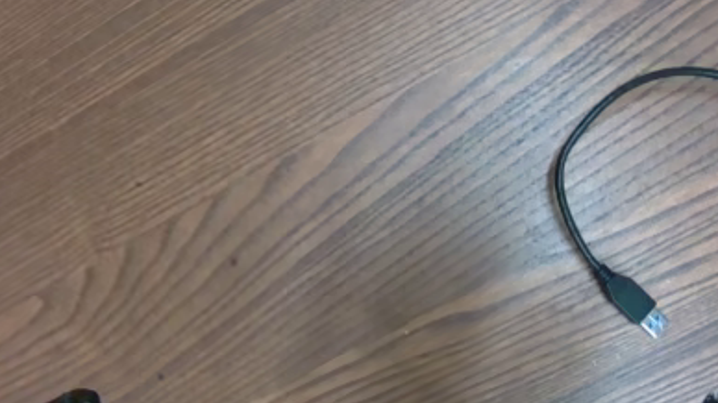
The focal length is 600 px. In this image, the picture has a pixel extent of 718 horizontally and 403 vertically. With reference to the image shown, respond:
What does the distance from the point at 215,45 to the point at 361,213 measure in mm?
138

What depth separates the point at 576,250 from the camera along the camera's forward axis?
324 millimetres

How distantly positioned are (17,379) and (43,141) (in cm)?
15.3

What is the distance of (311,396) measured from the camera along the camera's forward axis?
0.35 m

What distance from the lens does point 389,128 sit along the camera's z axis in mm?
351

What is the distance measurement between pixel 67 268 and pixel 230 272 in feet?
0.36

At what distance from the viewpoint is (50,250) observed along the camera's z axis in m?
0.40

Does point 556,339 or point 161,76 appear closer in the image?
point 556,339

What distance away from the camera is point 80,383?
0.39 meters

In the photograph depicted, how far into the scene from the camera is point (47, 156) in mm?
399

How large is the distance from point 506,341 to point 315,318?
4.35 inches

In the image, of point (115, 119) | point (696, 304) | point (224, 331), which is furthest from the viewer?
point (115, 119)

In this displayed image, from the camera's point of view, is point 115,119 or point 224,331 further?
point 115,119

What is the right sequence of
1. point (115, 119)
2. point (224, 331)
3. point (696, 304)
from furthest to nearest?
1. point (115, 119)
2. point (224, 331)
3. point (696, 304)

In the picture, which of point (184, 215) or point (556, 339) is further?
point (184, 215)

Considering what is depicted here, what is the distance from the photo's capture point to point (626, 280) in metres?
0.32

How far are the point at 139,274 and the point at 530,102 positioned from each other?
256 mm

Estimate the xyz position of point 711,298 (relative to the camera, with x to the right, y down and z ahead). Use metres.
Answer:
(0.190, 0.052, 0.307)

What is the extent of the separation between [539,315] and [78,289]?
0.28 meters

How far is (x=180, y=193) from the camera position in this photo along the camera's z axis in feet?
1.24

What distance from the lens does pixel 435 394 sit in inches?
13.23

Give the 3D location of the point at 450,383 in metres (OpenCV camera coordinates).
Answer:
(0.052, 0.103, 0.335)

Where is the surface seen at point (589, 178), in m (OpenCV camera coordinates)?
(0.128, -0.013, 0.324)
